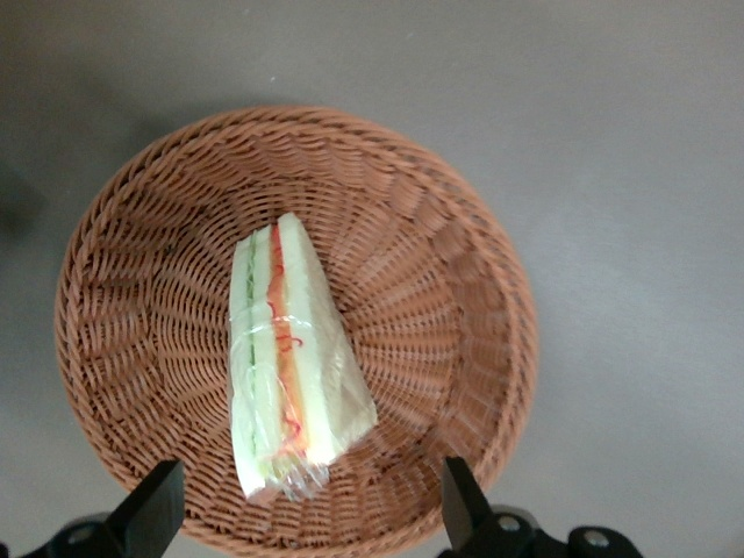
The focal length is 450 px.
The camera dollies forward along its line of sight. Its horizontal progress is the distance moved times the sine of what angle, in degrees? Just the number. 12
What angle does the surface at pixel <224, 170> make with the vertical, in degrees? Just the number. 29
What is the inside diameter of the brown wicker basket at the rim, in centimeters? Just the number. 27
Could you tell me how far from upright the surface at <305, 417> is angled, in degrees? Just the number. 47
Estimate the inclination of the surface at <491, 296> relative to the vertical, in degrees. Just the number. 26
